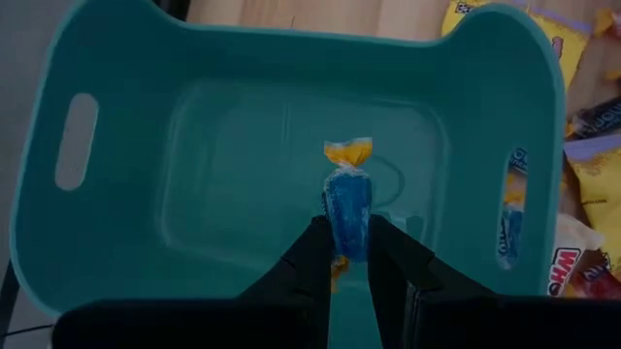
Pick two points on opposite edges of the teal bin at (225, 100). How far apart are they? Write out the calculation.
Real span ≈ 20.7 cm
Edges: (24, 157), (560, 157)
Span in the image = 560 - 24 = 536 px
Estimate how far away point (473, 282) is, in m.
0.062
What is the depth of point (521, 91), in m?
0.118
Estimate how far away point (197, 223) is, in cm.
19.8
